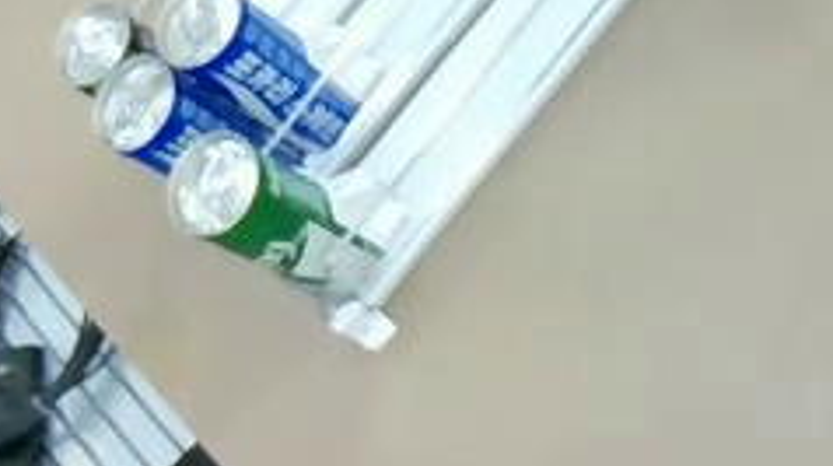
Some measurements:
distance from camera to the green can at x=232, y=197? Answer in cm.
Close to 58.3 cm.
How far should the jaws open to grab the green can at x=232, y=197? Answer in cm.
roughly 4.7 cm
